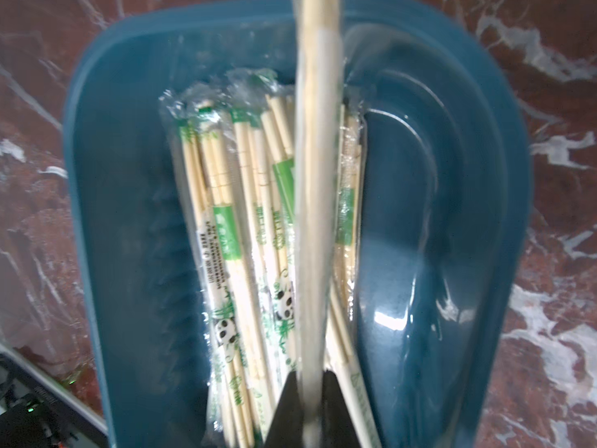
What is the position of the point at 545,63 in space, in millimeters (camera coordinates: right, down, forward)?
(94, -57, 101)

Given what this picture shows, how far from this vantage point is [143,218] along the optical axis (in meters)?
0.149

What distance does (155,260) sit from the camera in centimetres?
15.9

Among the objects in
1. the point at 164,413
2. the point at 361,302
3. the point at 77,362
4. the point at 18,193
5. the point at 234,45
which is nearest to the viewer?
the point at 234,45

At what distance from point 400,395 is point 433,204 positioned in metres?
0.099

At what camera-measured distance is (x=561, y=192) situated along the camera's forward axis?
0.106 m

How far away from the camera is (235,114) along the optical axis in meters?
0.125

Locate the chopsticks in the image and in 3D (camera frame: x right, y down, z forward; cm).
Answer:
(231, 240), at (-3.4, 0.8, 14.3)

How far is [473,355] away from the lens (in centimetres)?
7.2

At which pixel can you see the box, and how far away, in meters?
(96, 191), 0.127 meters

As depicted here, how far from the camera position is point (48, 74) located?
213 mm

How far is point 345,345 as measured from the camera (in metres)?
0.142

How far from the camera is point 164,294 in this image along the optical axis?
0.168m

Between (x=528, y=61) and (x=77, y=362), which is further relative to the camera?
(x=77, y=362)

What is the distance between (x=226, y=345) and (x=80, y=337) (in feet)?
0.680

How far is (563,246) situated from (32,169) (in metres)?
0.370

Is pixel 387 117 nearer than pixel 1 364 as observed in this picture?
Yes

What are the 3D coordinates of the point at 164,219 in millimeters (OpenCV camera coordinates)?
(-75, -2, 159)

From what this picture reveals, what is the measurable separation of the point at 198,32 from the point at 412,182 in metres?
0.098
